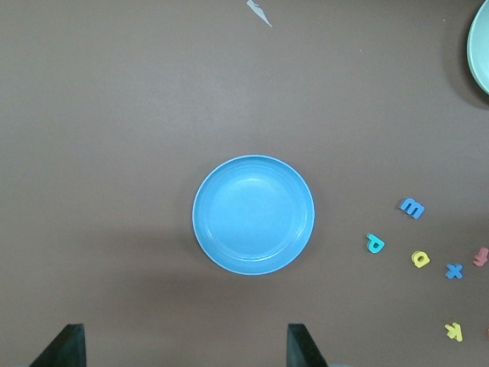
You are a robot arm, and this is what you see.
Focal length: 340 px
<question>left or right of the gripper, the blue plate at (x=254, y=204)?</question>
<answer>right</answer>
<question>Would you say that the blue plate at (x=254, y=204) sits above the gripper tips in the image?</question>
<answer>yes</answer>
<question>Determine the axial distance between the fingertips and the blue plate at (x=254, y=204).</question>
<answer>41.1 cm</answer>
